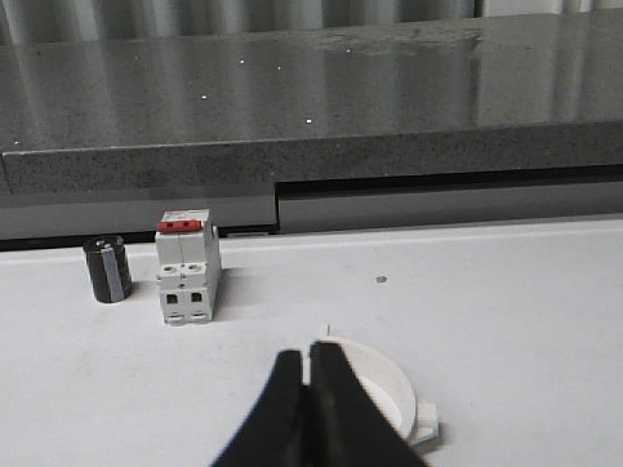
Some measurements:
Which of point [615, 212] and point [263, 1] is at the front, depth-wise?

point [615, 212]

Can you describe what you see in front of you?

I see a white surface with a small dark cylinder, a grey and white block-like device with a red part on top, and a round white object partly hidden by my dark gripper, with a dark speckled counter slab behind them.

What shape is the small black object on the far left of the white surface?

It is a cylinder standing upright.

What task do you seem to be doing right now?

I seem to be reaching toward the things on the white surface, perhaps to pick one up.

